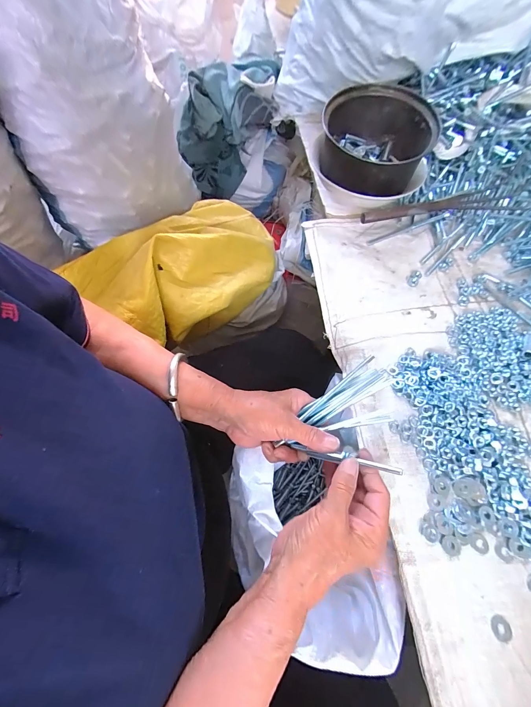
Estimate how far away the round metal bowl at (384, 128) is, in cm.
46.0
